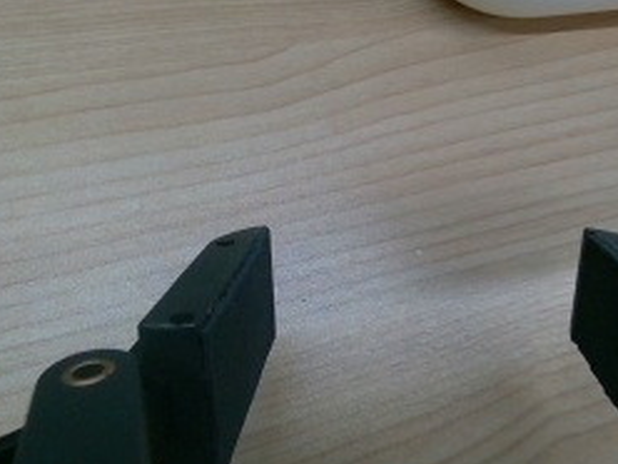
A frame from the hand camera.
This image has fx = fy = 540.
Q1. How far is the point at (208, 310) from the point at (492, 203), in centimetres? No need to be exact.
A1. approximately 9cm

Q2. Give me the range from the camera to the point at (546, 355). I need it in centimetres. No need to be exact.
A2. approximately 11cm

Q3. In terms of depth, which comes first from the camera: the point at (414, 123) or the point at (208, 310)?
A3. the point at (208, 310)

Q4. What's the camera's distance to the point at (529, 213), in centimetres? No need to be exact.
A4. approximately 13cm

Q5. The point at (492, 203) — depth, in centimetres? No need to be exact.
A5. approximately 13cm

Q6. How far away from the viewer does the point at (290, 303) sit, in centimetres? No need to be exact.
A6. approximately 12cm

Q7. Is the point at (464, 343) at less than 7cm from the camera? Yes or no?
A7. no

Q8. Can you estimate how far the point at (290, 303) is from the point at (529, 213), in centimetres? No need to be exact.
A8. approximately 6cm

